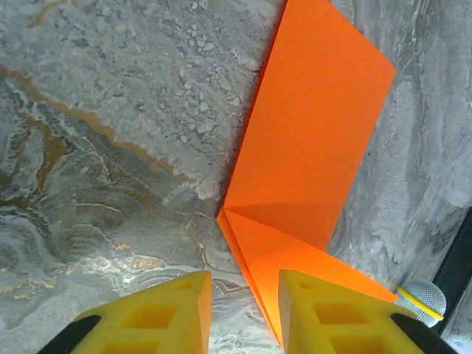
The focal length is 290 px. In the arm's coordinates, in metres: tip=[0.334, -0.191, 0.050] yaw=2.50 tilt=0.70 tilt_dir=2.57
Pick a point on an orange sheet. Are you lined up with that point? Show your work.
Orange sheet: pixel (327, 81)
Spot straight below the gripper: (187, 237)
Error right in the image: about 0.080 m
Error up in the image: about 0.057 m
Image right, in the arm's axes = (cos(yaw), sin(yaw)) = (cos(2.50), sin(2.50)) = (-0.801, 0.598)
Image up, in the arm's axes = (-sin(yaw), cos(yaw)) = (-0.598, -0.801)
Move = error right * image right + error up * image up = 0.080 * (-0.801, 0.598) + 0.057 * (-0.598, -0.801) = (-0.098, 0.002) m
Target = tip + move = (0.334, -0.191) + (-0.098, 0.002) = (0.236, -0.189) m
Distance to move = sqrt((-0.098)^2 + 0.002^2) = 0.098 m
Lined up (within 0.02 m)? 0.098 >= 0.02, so no
